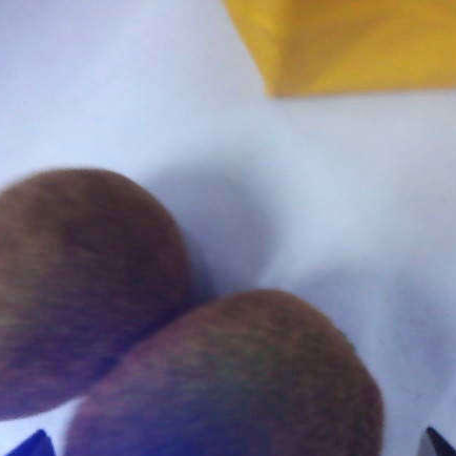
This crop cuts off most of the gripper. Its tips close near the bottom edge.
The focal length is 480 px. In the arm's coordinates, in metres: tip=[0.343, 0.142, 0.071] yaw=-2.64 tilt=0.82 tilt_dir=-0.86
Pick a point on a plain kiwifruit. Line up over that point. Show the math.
Plain kiwifruit: at (233, 411)
Where the gripper would land: (236, 436)
Gap right in the picture ≈ 0.002 m
Gap up in the picture ≈ 0.005 m
Picture right, in the arm's axes = (cos(yaw), sin(yaw)) = (cos(-2.64), sin(-2.64)) = (-0.877, -0.481)
Picture up, in the arm's axes = (-sin(yaw), cos(yaw)) = (0.481, -0.877)
Move = gap right × picture right + gap up × picture up = 0.002 × (-0.877, -0.481) + 0.005 × (0.481, -0.877) = (0.001, -0.005) m
Target = tip + move = (0.343, 0.142) + (0.001, -0.005) = (0.344, 0.137) m
Distance to move = √(0.001² + (-0.005)²) = 0.005 m
Lined up already (within 0.02 m)? 0.005 < 0.02, so yes
